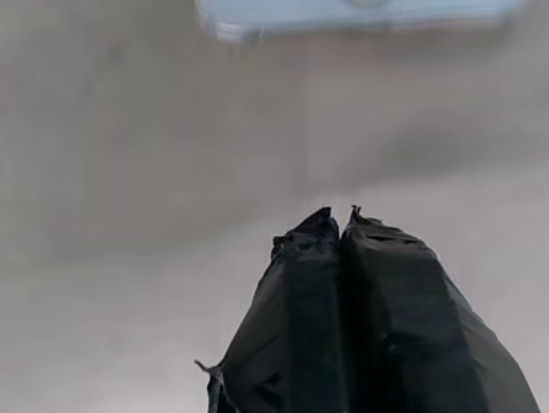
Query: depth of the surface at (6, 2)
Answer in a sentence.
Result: The surface at (6, 2) sits about 0.112 meters away.
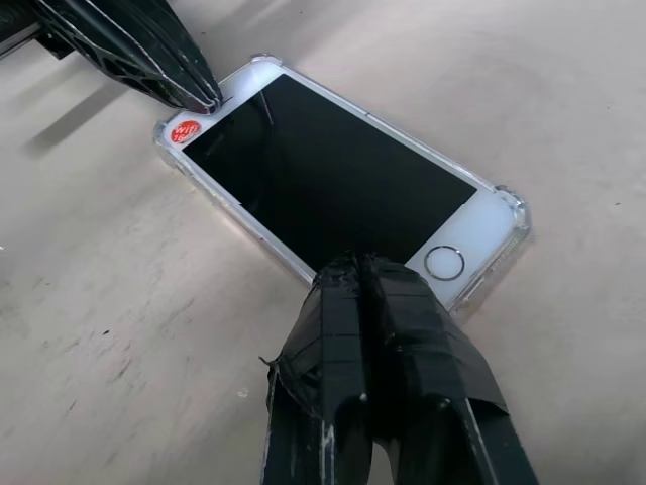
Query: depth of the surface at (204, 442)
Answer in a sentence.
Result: The surface at (204, 442) sits about 0.096 meters away.
